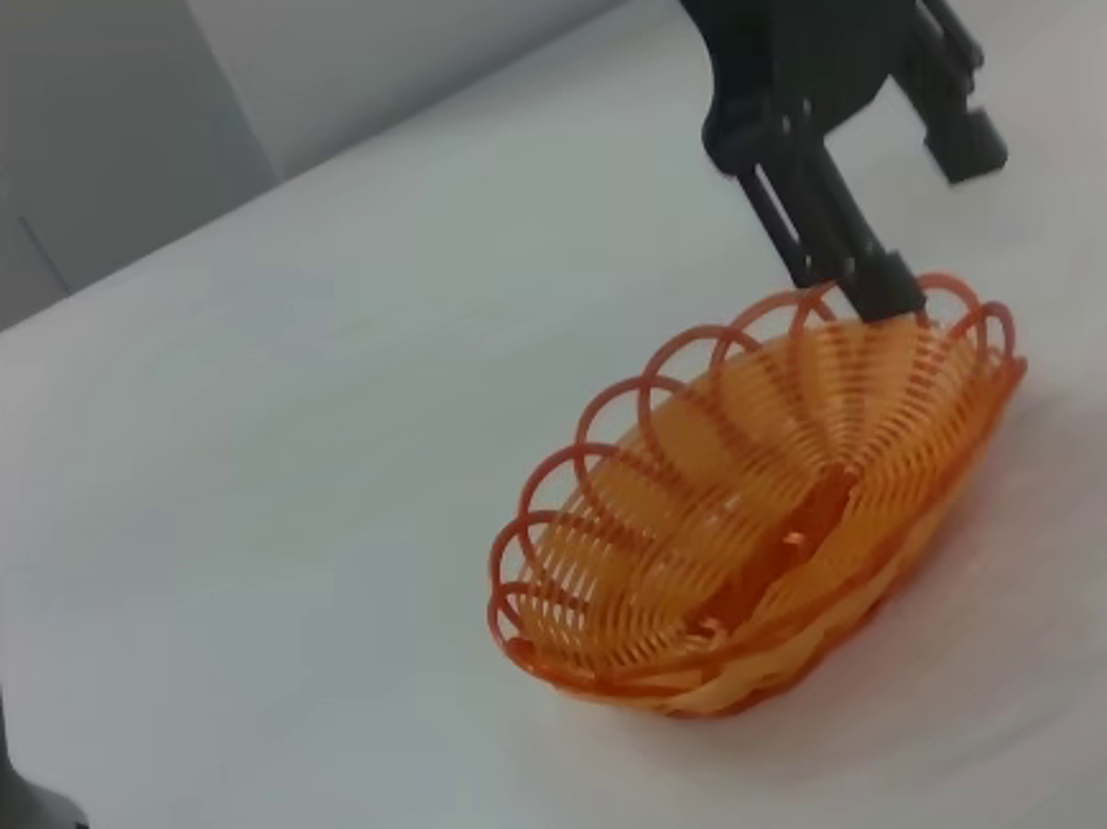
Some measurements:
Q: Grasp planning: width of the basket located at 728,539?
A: approx. 15.4 centimeters
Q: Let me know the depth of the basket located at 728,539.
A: approx. 49.6 centimeters
